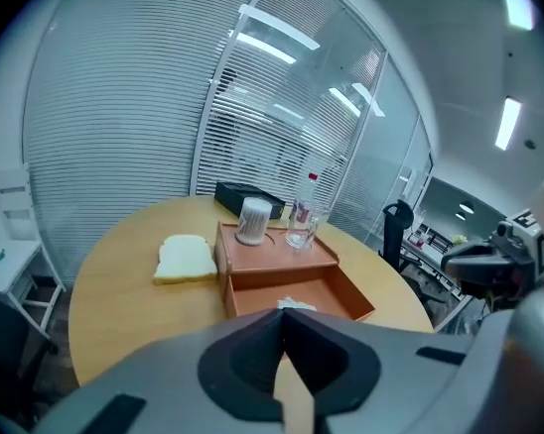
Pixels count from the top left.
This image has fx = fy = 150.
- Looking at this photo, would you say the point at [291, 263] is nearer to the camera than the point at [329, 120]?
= Yes
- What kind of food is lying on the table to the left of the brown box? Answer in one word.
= Bread
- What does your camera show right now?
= My gripper is facing a round wooden table in an office, with a slice of bread, a brown box with an open drawer, a container of white sticks, a clear bottle and a black box on it.
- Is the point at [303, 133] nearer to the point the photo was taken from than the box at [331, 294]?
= No
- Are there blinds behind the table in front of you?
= Yes, there are.
